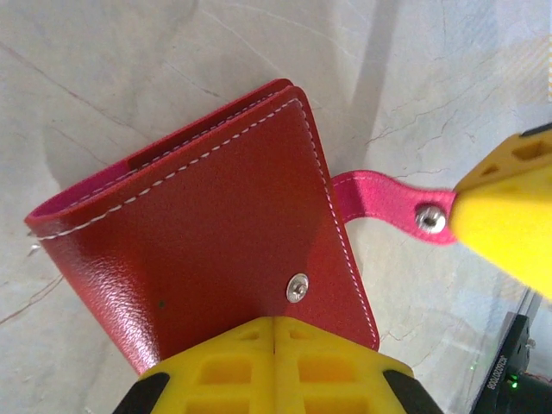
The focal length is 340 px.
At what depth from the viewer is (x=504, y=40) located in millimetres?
272

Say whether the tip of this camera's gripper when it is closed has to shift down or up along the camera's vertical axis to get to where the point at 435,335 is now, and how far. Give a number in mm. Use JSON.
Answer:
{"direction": "down", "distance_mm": 48}

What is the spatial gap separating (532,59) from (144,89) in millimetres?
407

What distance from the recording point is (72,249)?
0.205 ft

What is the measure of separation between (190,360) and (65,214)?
0.120ft

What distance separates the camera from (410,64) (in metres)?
0.170

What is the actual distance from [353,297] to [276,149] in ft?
0.202

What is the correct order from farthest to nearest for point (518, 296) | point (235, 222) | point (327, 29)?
point (518, 296)
point (327, 29)
point (235, 222)

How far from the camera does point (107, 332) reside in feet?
0.237

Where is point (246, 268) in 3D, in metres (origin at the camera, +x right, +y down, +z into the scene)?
(-0.006, 0.015, 0.086)

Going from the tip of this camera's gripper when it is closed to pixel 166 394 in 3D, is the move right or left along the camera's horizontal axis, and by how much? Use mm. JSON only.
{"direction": "left", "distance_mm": 18}

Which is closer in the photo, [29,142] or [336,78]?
[29,142]

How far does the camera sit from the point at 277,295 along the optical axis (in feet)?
0.311

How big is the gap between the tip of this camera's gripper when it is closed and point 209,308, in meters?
0.023

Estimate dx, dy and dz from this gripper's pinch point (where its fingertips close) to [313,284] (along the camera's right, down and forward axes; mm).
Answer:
(12, -12, 11)

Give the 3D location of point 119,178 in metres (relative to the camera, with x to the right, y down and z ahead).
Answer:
(-0.033, -0.007, 0.073)

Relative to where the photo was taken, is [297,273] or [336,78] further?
[336,78]

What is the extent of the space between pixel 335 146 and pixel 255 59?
48mm

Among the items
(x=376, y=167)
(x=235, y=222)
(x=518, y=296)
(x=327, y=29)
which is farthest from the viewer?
(x=518, y=296)

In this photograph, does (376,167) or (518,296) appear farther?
(518,296)

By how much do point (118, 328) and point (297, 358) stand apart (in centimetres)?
3.8

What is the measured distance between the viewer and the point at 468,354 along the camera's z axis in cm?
27.3

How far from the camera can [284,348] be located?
0.233 feet

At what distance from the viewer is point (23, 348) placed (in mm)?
69

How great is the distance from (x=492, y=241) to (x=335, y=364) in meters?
0.064

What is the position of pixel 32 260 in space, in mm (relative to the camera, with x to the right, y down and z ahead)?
(-49, 11, 69)

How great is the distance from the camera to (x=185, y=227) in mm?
74
